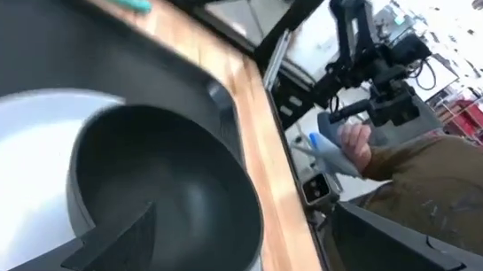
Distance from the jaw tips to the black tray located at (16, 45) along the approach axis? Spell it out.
twenty-three centimetres
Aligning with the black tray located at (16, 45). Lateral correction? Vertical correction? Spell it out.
left: twenty-three centimetres / up: seven centimetres
